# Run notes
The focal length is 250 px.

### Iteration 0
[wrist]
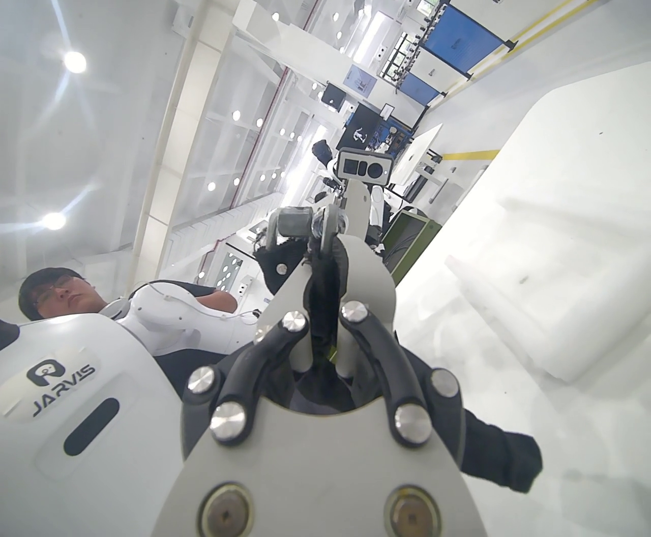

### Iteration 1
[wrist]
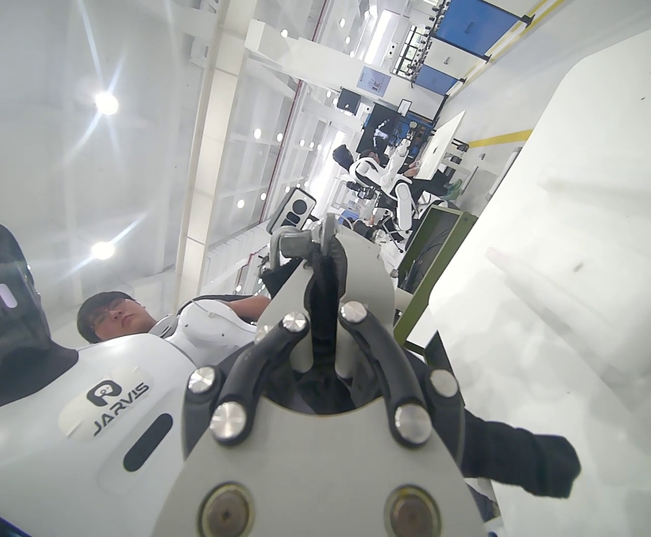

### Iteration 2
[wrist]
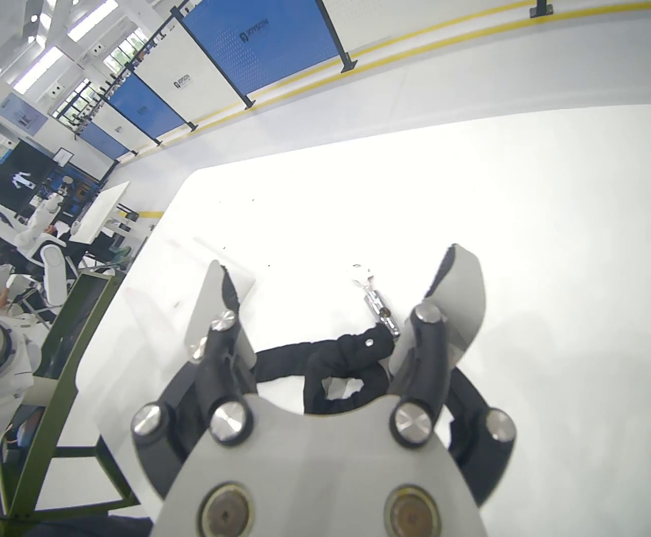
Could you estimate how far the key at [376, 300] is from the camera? about 0.25 m
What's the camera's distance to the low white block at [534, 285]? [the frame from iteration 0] about 0.28 m
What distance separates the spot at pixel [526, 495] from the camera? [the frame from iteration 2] about 0.14 m
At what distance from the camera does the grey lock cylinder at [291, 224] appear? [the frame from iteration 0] about 0.13 m
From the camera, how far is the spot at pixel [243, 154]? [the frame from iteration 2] about 2.43 m
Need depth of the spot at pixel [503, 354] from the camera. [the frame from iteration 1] about 0.33 m
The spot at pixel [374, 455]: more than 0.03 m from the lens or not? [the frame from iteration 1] yep
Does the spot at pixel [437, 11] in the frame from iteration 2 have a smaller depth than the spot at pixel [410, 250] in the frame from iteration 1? nope
